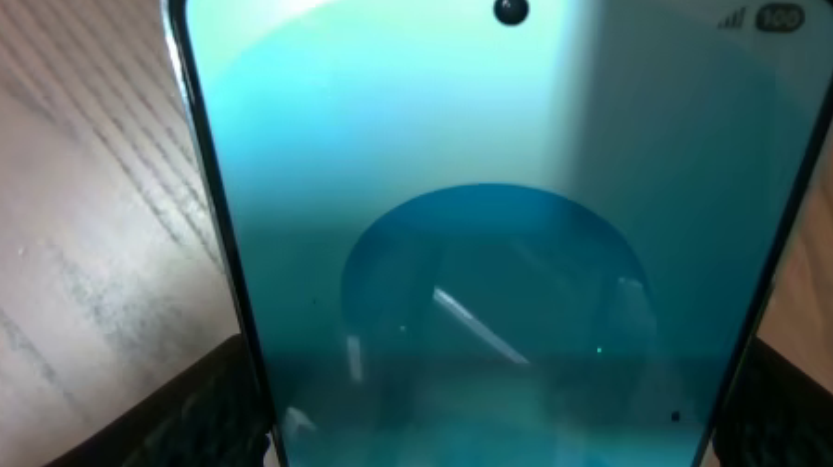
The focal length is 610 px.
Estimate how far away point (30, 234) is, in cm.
22.1
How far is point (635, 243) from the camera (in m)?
0.077
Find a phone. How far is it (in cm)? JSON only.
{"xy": [512, 125], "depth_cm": 6.9}
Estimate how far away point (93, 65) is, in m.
0.210
